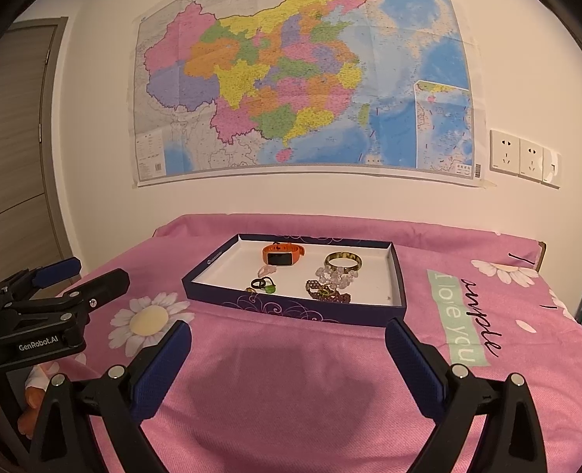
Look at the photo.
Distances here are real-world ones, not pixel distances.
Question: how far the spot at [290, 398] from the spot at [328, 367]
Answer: about 0.051 m

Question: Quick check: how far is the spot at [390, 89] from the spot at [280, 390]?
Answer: about 0.519 m

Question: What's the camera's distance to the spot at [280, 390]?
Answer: about 0.182 m

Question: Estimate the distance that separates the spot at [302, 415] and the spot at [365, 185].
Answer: about 0.428 m

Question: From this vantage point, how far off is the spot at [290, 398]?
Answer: about 0.173 m

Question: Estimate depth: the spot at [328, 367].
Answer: about 0.204 m

